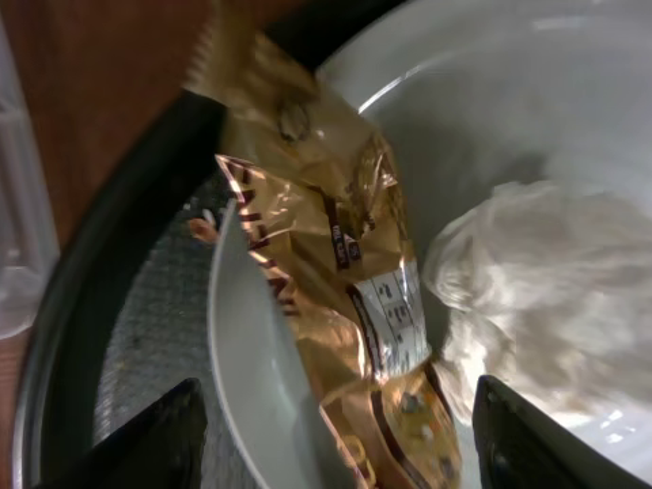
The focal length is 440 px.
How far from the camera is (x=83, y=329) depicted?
14.9 cm

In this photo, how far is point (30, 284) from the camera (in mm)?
156

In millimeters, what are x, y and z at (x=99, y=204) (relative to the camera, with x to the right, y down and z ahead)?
(-66, -12, 131)

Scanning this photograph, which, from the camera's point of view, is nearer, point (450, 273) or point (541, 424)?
point (541, 424)

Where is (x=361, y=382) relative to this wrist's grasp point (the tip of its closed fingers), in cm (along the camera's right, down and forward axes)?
(0.7, 0.2, 2.0)

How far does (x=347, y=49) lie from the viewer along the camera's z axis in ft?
0.358

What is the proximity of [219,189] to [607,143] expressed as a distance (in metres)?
0.115

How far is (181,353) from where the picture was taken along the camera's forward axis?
0.509ft

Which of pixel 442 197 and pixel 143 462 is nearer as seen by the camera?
pixel 143 462

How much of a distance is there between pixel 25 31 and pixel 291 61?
11.6 centimetres

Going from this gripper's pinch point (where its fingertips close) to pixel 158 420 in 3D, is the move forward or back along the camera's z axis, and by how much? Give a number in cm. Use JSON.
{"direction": "back", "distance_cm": 2.1}

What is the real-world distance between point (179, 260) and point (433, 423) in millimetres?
94

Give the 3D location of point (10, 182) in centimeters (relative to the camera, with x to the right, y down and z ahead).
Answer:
(-10.5, -2.1, 15.0)

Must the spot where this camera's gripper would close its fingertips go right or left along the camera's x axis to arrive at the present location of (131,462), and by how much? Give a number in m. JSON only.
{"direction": "left", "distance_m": 0.031}

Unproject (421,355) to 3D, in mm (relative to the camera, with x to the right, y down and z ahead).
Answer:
(25, 29, 115)

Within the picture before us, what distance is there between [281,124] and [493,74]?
6.7 centimetres

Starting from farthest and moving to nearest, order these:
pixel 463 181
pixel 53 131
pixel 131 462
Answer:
pixel 53 131 → pixel 463 181 → pixel 131 462

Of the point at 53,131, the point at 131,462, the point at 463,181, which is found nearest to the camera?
the point at 131,462

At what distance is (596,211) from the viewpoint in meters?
0.115

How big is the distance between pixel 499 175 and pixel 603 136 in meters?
0.030

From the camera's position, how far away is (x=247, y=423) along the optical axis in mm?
135

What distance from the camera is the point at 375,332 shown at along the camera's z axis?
11.0cm

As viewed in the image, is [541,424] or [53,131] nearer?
[541,424]

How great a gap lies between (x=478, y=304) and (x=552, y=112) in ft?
0.191

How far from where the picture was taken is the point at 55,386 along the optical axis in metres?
0.151

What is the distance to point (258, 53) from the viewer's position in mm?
81

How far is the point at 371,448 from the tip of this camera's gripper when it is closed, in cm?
3.4
